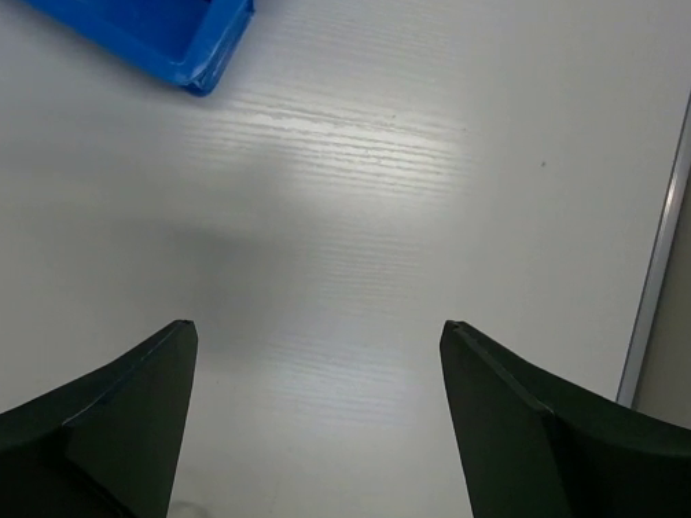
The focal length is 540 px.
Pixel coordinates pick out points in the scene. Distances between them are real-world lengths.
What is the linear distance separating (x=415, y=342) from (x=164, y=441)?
240mm

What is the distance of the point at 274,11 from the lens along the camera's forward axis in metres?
0.287

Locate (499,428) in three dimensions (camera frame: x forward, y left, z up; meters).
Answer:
(0.096, -0.027, -0.030)

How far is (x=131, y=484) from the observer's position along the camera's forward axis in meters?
0.091

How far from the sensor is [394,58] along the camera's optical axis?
30.1 centimetres

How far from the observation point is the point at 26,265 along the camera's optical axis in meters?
0.295

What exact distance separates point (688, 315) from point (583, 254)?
0.301 ft

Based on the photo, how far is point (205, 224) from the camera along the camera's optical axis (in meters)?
0.304

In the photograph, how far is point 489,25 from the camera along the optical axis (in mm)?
304

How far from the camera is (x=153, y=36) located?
0.279 meters

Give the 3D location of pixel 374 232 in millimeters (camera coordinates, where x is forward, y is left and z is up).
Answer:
(318, -17, 15)

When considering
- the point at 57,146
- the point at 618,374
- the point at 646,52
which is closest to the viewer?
the point at 57,146

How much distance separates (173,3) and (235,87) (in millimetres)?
53

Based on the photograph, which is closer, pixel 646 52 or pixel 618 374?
pixel 646 52

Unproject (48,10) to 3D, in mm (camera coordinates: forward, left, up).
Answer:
(199, 113, 95)

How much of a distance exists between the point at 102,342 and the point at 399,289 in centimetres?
17.7

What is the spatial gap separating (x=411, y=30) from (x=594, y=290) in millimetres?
195

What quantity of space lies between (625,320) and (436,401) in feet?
0.437

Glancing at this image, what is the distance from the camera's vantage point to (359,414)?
1.112 feet

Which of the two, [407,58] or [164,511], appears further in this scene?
[407,58]

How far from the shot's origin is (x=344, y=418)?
13.31 inches

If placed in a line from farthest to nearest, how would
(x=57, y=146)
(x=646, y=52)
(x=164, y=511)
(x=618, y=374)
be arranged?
(x=618, y=374) → (x=646, y=52) → (x=57, y=146) → (x=164, y=511)

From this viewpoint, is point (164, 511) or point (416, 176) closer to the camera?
point (164, 511)
